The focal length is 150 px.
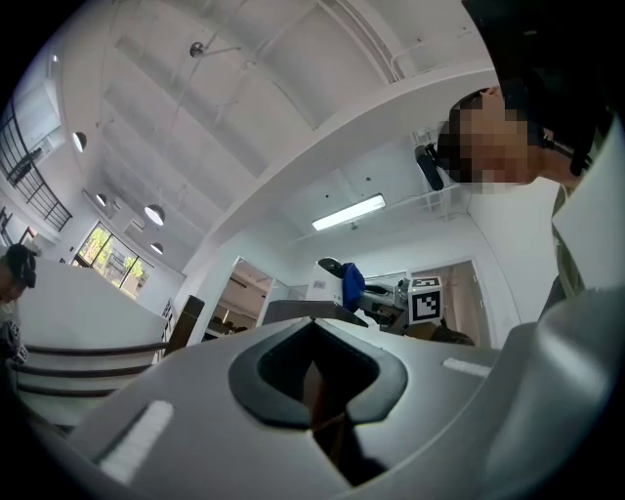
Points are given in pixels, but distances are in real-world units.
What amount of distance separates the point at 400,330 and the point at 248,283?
6898mm

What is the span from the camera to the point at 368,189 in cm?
253.3

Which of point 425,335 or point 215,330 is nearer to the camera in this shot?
point 425,335

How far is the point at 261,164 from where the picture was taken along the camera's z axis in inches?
97.84

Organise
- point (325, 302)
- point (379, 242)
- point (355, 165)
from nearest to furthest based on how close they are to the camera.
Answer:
point (325, 302), point (355, 165), point (379, 242)

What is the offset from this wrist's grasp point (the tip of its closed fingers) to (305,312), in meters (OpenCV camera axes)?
(-0.017, 0.038, 0.092)

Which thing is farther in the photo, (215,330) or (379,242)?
(215,330)

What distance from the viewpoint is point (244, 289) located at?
20.431 ft

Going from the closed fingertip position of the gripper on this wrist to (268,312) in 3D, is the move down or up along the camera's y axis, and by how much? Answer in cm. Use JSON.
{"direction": "down", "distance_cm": 6.2}

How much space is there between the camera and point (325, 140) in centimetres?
74.9

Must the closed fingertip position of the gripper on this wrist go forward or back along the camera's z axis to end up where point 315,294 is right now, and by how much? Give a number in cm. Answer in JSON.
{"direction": "forward", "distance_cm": 14.6}

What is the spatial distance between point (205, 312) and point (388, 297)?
2.729 m

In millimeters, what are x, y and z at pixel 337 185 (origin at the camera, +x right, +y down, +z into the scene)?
(481, -1192, 2612)

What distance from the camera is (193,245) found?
421.6cm

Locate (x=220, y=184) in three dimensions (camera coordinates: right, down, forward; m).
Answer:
(-2.072, -1.464, 2.873)

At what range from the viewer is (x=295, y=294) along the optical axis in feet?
10.956

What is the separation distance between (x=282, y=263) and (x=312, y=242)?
98.3 centimetres

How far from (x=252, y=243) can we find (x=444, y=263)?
11.650 feet

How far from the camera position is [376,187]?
245.2 cm

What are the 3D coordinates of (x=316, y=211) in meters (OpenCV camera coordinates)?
(0.116, -0.838, 3.255)

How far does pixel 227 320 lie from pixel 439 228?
24.055 feet

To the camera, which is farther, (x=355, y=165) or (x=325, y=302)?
(x=355, y=165)

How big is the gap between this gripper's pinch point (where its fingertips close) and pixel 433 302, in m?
0.229

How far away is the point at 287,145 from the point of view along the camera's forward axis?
2.154m

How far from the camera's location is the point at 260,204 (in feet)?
4.218

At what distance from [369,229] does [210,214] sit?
4.136m

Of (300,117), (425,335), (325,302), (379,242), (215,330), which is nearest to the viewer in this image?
(325,302)
